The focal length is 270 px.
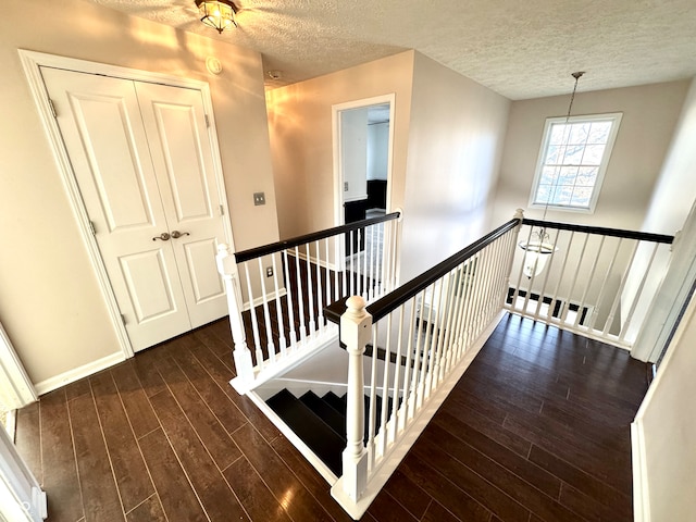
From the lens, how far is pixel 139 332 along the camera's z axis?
221 centimetres

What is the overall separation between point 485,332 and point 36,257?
3337 millimetres

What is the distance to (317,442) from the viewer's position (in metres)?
1.74

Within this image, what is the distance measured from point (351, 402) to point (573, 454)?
1345mm

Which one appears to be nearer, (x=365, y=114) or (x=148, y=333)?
(x=148, y=333)

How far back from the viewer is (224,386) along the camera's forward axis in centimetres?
189

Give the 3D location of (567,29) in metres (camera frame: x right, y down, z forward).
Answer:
(1.68, -1.77, 2.06)

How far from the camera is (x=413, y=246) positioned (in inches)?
126

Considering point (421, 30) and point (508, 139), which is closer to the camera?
point (421, 30)

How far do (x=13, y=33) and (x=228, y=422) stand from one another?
8.26ft

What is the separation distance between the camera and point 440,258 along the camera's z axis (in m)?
3.85

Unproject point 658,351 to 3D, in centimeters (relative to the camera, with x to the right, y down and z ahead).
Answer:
(229, 67, 199)

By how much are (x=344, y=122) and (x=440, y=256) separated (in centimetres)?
221

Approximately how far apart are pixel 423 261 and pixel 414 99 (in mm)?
1820

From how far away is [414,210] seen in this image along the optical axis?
303 cm

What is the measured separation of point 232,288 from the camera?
163 centimetres

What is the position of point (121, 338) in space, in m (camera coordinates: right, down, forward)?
(-1.79, 0.61, 2.12)

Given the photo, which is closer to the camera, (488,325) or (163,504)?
(163,504)

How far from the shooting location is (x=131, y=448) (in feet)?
4.89

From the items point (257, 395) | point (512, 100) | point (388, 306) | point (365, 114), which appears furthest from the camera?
point (512, 100)

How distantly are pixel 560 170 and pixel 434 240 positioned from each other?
9.55 ft

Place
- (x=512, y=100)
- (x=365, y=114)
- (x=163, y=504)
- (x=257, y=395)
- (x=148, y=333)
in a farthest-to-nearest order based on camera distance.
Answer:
1. (x=512, y=100)
2. (x=365, y=114)
3. (x=148, y=333)
4. (x=257, y=395)
5. (x=163, y=504)

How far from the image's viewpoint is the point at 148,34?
1907 millimetres
